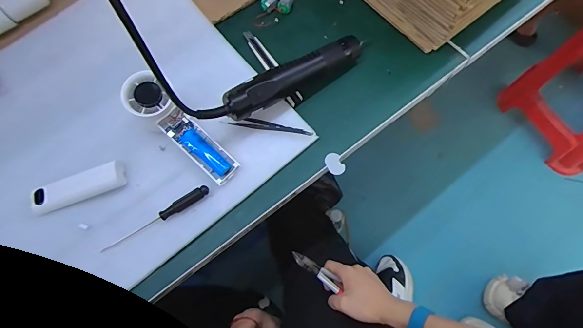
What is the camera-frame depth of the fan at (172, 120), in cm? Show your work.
Opposite edges: (127, 78), (226, 181)
True span across the line of sight ≈ 16.9 cm
Span in the image = √((226 − 127)² + (181 − 78)²) = 143 px
Focal length ≈ 340 px
Depth = focal length × true span ÷ span in the image = 340 × 16.9 ÷ 143 = 40.2 cm
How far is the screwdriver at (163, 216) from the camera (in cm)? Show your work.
Opposite edges: (103, 251), (207, 187)
True span across the line of sight ≈ 14.1 cm
Span in the image = √((207 − 103)² + (251 − 187)²) = 122 px
Depth = focal length × true span ÷ span in the image = 340 × 14.1 ÷ 122 = 39.3 cm
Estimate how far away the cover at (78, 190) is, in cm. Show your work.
Opposite edges: (31, 204), (124, 170)
True span across the line of sight ≈ 11.9 cm
Span in the image = √((124 − 31)² + (204 − 170)²) = 99 px
Depth = focal length × true span ÷ span in the image = 340 × 11.9 ÷ 99 = 40.9 cm
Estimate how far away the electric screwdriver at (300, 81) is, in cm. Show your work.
Opposite edges: (227, 110), (360, 52)
True span across the line of sight ≈ 18.4 cm
Span in the image = √((360 − 227)² + (110 − 52)²) = 145 px
Depth = focal length × true span ÷ span in the image = 340 × 18.4 ÷ 145 = 43.1 cm
